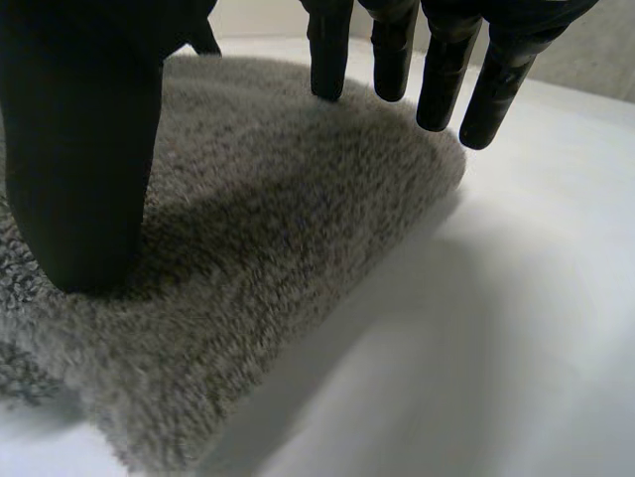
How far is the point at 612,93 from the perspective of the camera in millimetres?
537

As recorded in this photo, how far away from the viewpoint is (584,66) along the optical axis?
0.552 meters

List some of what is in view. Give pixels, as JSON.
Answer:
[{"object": "towel", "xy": [287, 208]}]

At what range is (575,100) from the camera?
1.710 ft

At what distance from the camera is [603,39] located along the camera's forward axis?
527 millimetres

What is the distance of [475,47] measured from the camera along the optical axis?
2.158 feet

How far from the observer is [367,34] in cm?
82.5

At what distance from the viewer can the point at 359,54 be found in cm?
74.7
